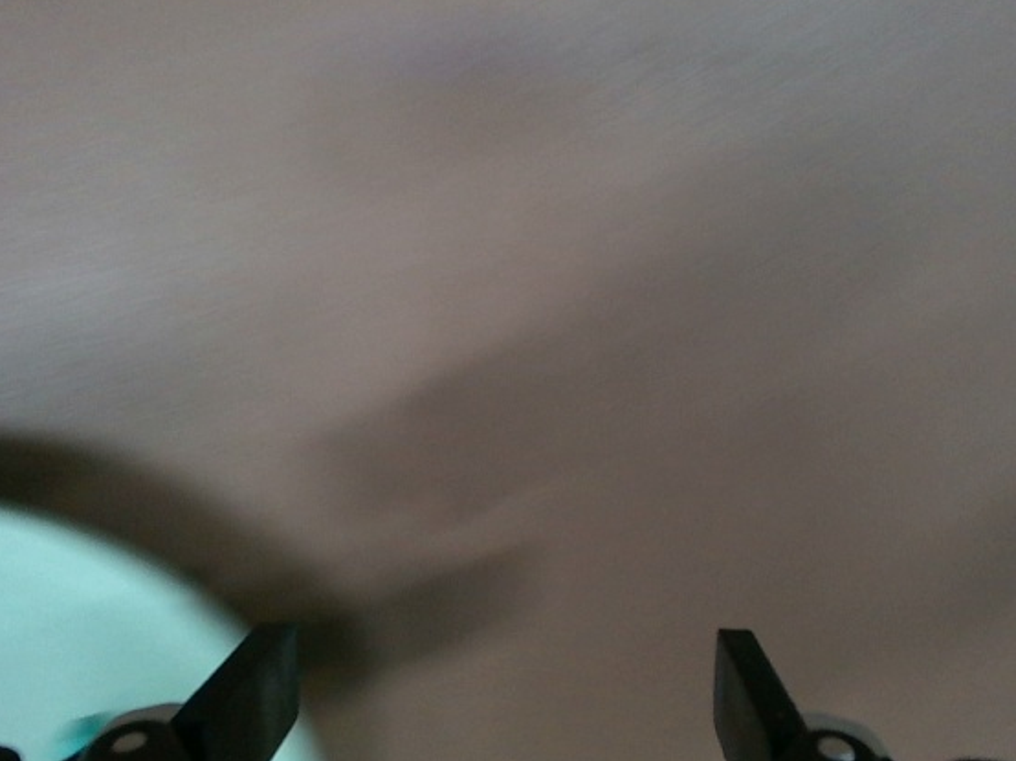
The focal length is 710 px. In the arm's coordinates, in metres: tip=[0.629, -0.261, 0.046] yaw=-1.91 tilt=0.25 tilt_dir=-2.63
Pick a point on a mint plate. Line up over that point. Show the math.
Mint plate: pixel (70, 644)
Spot straight below the gripper: (484, 560)
Error right in the picture ~ -0.112 m
Error up in the picture ~ -0.009 m
Picture right, in the arm's axes = (cos(yaw), sin(yaw)) = (cos(-1.91), sin(-1.91)) = (-0.333, -0.943)
Picture up, in the arm's axes = (-sin(yaw), cos(yaw)) = (0.943, -0.333)
Move = error right * picture right + error up * picture up = -0.112 * (-0.333, -0.943) + (-0.009) * (0.943, -0.333) = (0.029, 0.109) m
Target = tip + move = (0.629, -0.261) + (0.029, 0.109) = (0.658, -0.152) m
Distance to move = sqrt(0.029**2 + 0.109**2) = 0.113 m
Lined up already (within 0.02 m)? 0.113 >= 0.02, so no
